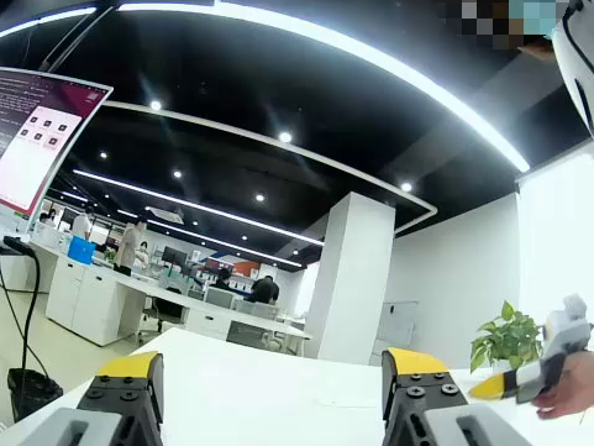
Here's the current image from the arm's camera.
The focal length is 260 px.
(1) What's nearer the camera in this picture, the white table located at <258, 386> or the point at <432, 383>?
[a] the point at <432, 383> [b] the white table located at <258, 386>
Solution: a
(2) Please identify which of the point at <229, 255> and the point at <272, 435> is nearest the camera.
[a] the point at <229, 255> [b] the point at <272, 435>
Solution: b
(3) Tell me if the point at <201, 430> is farther away than the point at <308, 377>.
[a] Yes [b] No
Solution: b
(4) Range to the point at <187, 362>?
[a] 89.0 centimeters [b] 17.4 centimeters [c] 29.9 centimeters [d] 51.6 centimeters
Solution: c
(5) i need the depth for the point at <96, 399>
[a] 5.1 centimeters [b] 2.1 centimeters [c] 1.3 centimeters [d] 3.3 centimeters
Solution: a
(6) Work out how far the point at <229, 255> is from the white table located at <258, 386>.
[a] 520.4 centimeters [b] 250.0 centimeters [c] 2254.6 centimeters [d] 1083.2 centimeters
Solution: b
